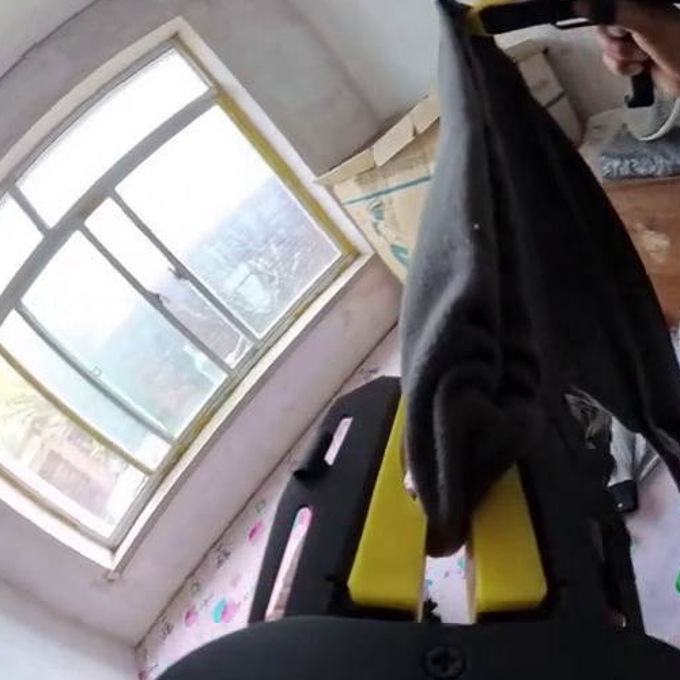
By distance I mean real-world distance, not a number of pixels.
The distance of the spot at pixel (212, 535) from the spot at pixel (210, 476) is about 0.5 meters.
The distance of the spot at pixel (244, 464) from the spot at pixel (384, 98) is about 2.7 meters.
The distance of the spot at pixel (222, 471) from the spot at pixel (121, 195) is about 1.9 meters.
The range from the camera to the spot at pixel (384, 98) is 2.5 meters.
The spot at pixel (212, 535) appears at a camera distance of 2.5 meters.
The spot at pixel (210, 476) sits 2.4 meters from the camera.
